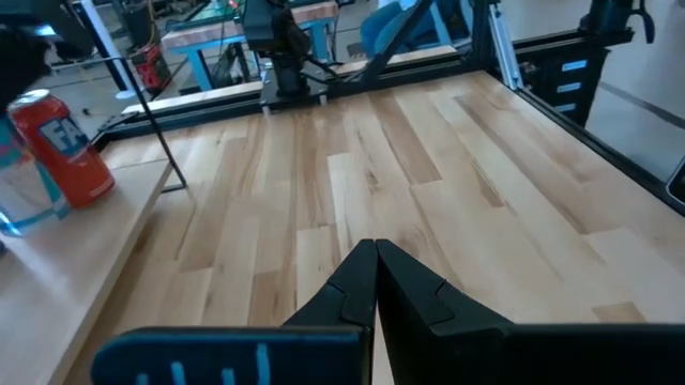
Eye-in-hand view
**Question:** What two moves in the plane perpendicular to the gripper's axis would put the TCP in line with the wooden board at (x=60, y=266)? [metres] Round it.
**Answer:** Left 0.28 metres, down 0.12 metres

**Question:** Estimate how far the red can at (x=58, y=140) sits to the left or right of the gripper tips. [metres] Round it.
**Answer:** Left 0.30 metres

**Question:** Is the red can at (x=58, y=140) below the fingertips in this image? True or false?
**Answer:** False

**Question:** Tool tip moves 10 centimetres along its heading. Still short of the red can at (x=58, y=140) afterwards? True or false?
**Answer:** True

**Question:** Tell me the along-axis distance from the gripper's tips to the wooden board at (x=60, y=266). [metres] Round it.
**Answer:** 0.18 metres

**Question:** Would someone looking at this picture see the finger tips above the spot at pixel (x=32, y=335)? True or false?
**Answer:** True

